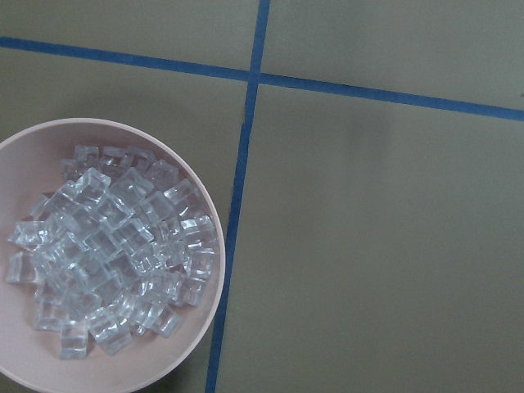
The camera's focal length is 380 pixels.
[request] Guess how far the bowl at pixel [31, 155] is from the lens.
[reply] Close to 29.1 cm.
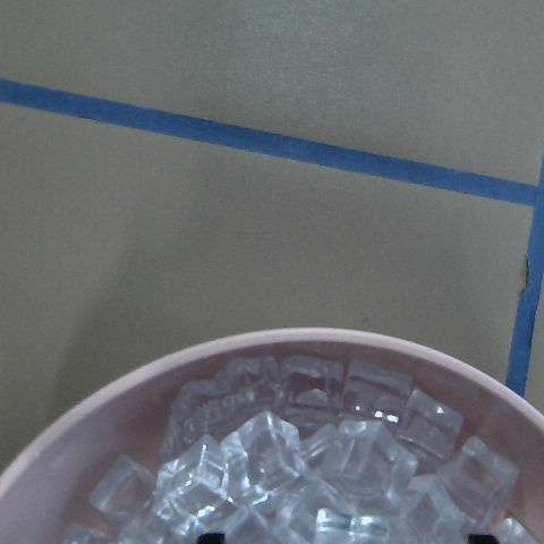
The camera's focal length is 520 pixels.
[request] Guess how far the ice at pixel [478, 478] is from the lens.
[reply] Close to 18.7 cm.
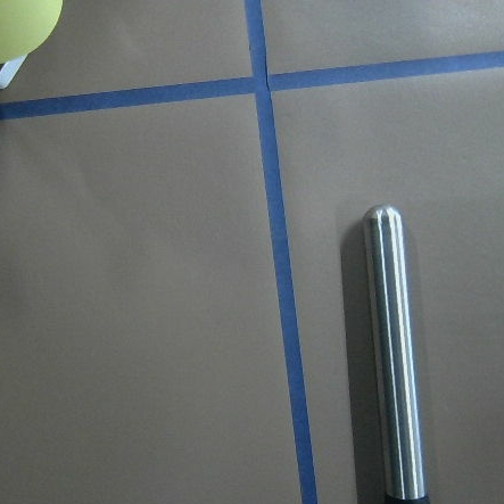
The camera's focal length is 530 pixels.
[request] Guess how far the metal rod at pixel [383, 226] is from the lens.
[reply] Close to 31.0 cm.
